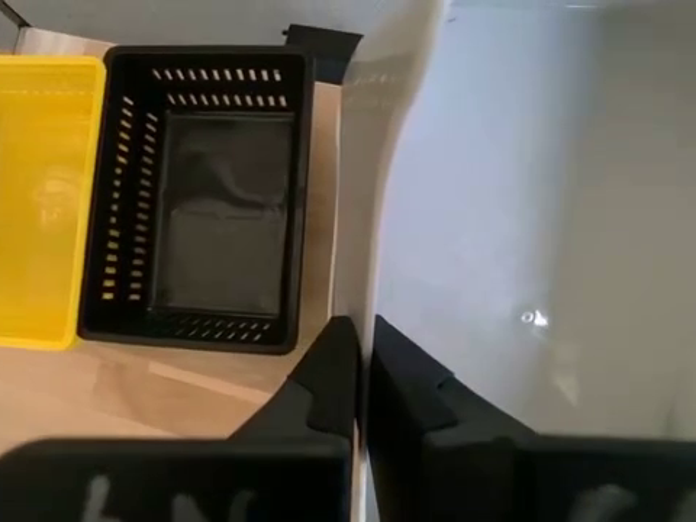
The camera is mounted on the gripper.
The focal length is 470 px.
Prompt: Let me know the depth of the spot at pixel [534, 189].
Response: about 21.1 cm

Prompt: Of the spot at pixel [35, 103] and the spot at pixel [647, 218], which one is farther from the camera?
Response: the spot at pixel [35, 103]

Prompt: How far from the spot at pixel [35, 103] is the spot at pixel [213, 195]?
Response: about 11.8 cm

